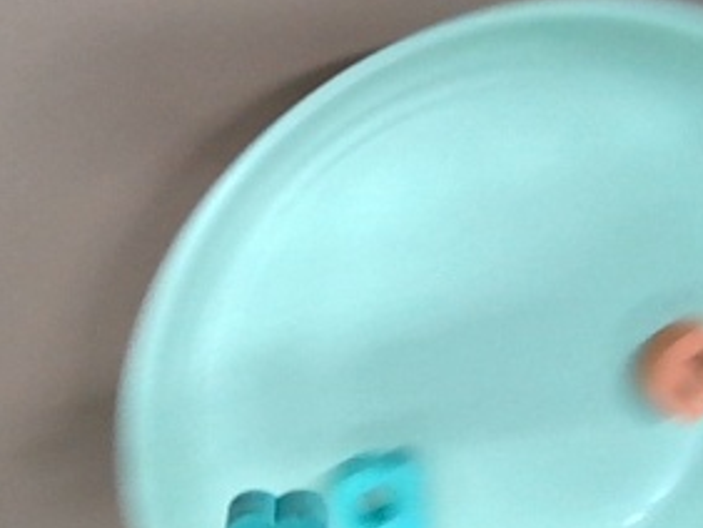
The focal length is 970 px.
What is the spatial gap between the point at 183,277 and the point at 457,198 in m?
0.070

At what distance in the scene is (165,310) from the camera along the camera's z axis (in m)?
0.208

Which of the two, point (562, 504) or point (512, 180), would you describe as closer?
point (512, 180)

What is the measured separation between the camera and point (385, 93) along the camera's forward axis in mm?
216

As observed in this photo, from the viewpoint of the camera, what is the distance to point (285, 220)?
22.4cm

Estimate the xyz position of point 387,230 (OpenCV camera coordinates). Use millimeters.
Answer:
(9, -8, 234)

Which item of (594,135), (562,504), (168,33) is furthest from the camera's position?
(562,504)

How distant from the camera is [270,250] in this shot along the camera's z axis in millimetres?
225

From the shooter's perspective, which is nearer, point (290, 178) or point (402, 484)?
point (290, 178)

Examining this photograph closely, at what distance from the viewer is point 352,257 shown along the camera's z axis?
0.233 metres

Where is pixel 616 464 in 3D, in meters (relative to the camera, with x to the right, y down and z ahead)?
(0.073, 0.055, 0.268)

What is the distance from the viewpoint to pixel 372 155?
226mm

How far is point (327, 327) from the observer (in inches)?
9.34

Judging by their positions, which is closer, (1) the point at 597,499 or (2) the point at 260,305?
(2) the point at 260,305

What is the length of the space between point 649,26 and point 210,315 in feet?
0.385

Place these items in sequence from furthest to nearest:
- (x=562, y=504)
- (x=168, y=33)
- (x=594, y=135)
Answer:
(x=562, y=504)
(x=594, y=135)
(x=168, y=33)

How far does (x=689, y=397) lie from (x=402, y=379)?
0.079m

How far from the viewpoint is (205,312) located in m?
0.220

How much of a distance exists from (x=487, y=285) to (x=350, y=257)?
37mm

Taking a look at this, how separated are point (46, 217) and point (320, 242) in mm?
64

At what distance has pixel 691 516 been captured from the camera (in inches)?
10.85

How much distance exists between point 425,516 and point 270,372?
0.058 meters

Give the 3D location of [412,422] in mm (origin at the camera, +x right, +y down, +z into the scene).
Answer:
(16, 41, 251)
